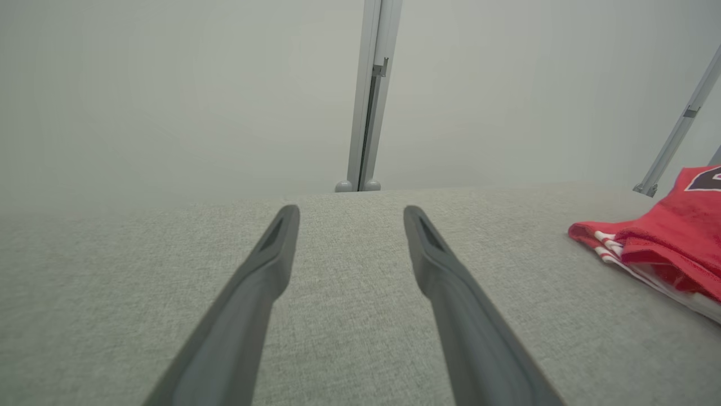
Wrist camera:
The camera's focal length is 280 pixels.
Q: Which of the grey post near x=368, y=95 and the surface at x=162, y=229 is at the front, depth-wise?
A: The surface at x=162, y=229, by the look of it.
Q: I want to know how far the surface at x=286, y=84 is from the camera.
A: Roughly 49.6 cm from the viewpoint.
Q: For this image, determine the depth of the surface at x=489, y=64.
A: 58.7 cm or so.
Q: Which object lies further away from the lens, the surface at x=175, y=75 or the surface at x=194, y=295?
A: The surface at x=175, y=75 is the more distant one.
Q: how far away is the surface at x=588, y=140 from the camera in this shot
A: 78.9 cm or so.
Q: distance from camera to the surface at x=237, y=81?
A: I'd say 47.0 cm.
